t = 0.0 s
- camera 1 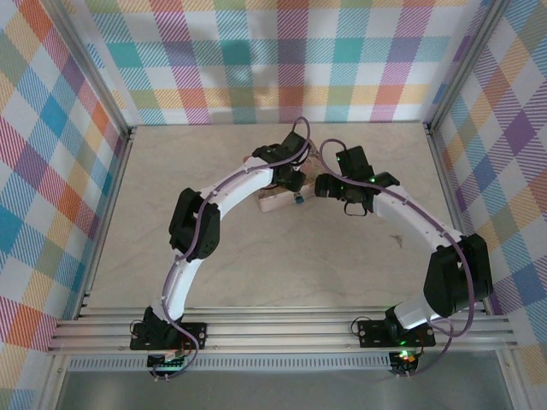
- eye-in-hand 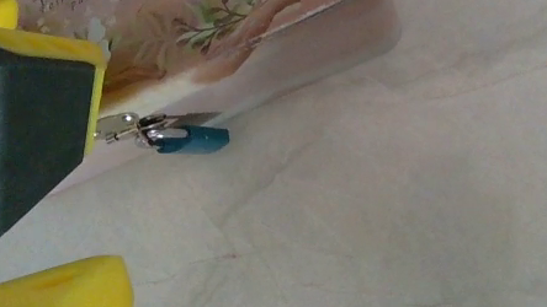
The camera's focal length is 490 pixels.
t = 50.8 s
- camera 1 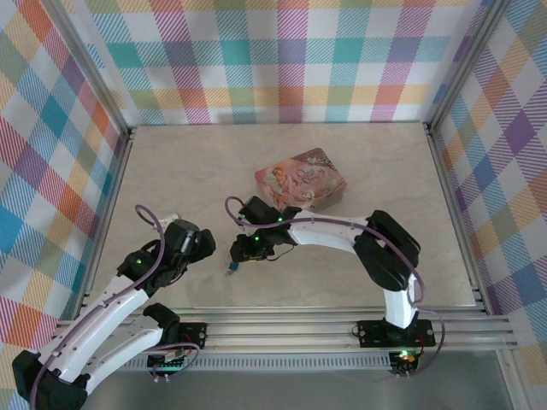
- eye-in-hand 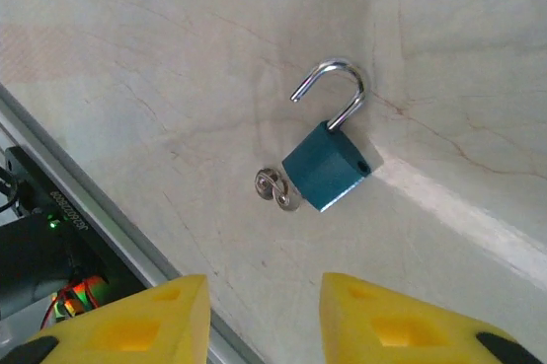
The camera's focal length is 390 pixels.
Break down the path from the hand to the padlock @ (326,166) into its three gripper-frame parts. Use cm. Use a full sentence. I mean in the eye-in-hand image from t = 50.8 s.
To land the fingertips on the padlock @ (326,166), translate the gripper 2.2 centimeters to the right, 0.8 centimeters up and 5.0 centimeters forward.
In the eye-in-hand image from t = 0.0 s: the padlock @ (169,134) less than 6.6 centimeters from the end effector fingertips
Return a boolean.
False
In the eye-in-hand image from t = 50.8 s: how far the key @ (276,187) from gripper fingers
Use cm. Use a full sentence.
The key @ (276,187) is located 7.4 centimeters from the end effector's fingertips.
